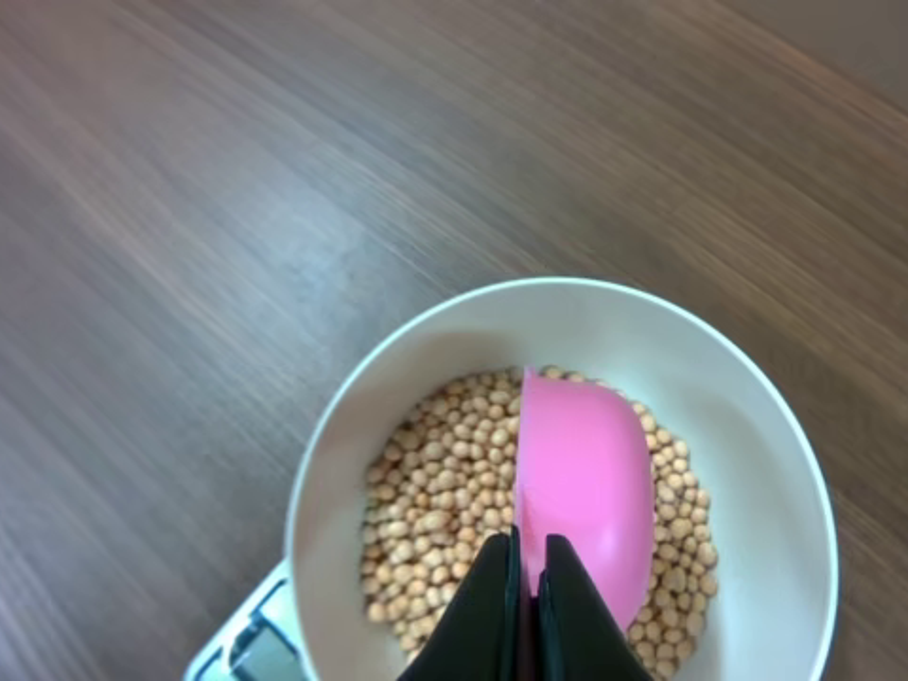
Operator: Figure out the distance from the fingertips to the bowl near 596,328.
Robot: 146 mm
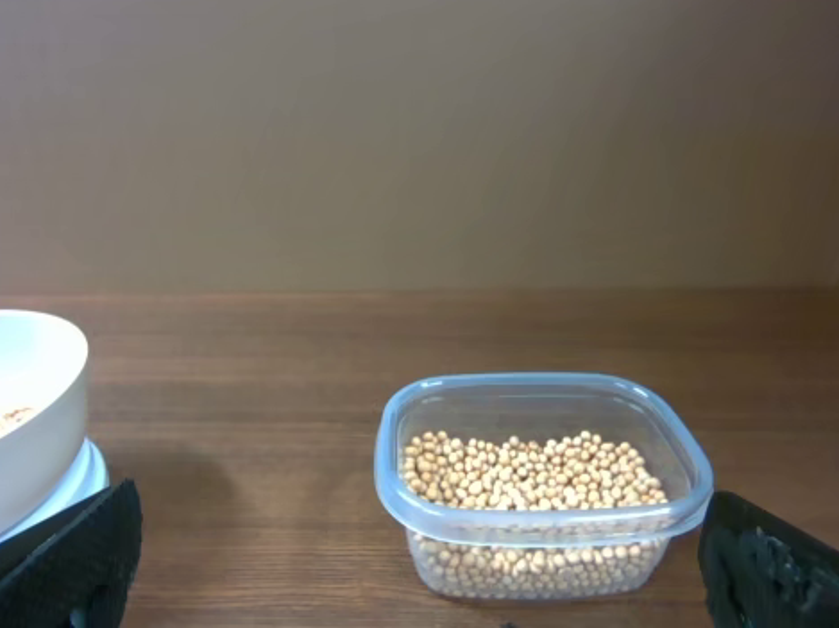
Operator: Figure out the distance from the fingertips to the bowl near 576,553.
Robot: 199 mm
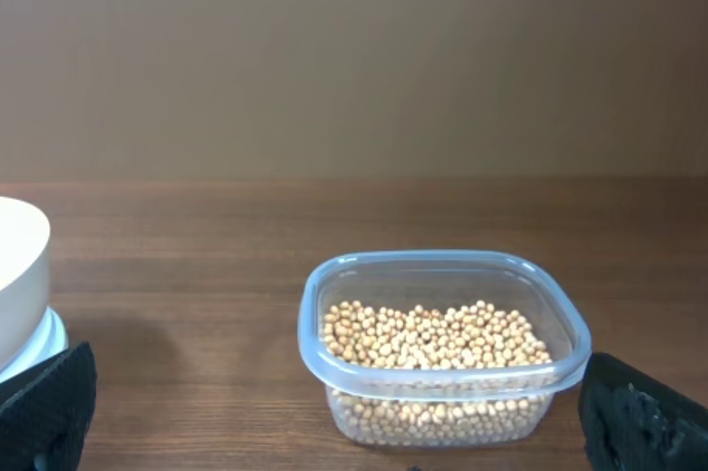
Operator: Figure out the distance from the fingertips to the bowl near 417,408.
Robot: 190 mm
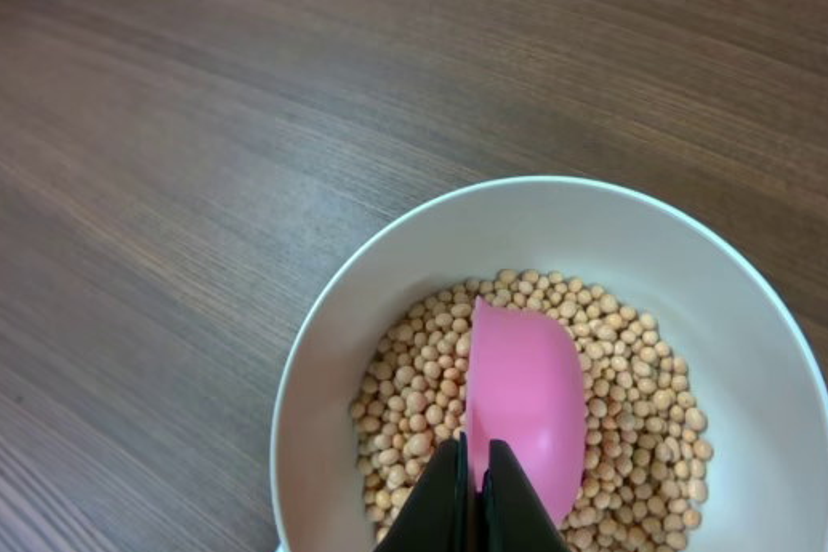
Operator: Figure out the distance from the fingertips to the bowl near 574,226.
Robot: 118 mm
